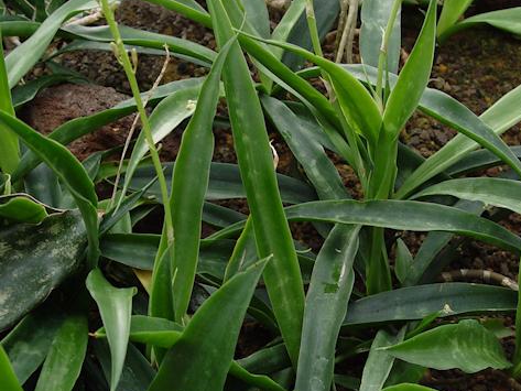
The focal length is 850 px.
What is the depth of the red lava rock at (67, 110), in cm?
133.5
